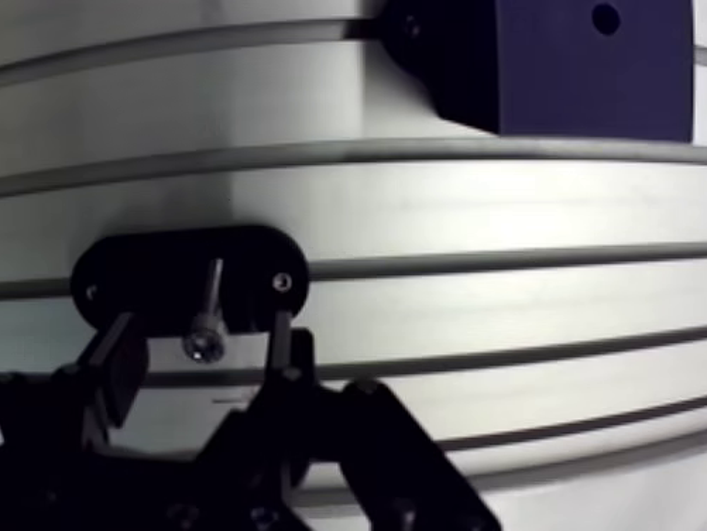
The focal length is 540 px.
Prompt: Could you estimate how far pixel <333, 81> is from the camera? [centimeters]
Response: Approximately 20.5 centimeters.

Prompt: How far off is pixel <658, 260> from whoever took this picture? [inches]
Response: Maybe 9.8 inches.

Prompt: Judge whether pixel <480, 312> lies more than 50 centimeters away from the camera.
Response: No.

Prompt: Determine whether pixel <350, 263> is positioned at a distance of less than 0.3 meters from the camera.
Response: Yes.

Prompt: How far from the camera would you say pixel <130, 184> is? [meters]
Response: Looks like 0.210 meters.

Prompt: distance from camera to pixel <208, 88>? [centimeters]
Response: Depth: 20.1 centimeters.

